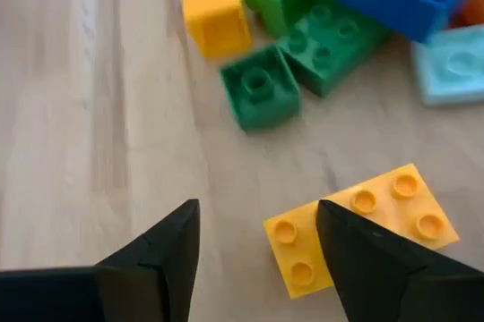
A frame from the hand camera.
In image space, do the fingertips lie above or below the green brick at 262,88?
The fingertips appear below the green brick at 262,88 in the image.
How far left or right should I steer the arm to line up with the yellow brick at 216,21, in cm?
About 2.0cm to the left.
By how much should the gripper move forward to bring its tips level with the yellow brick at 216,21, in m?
Around 0.074m forward.
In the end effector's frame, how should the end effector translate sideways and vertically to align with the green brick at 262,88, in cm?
Shift 0.3cm to the right and 4.0cm up.
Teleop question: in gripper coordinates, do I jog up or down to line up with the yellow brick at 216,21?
It's up.
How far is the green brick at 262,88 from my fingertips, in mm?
roughly 60mm
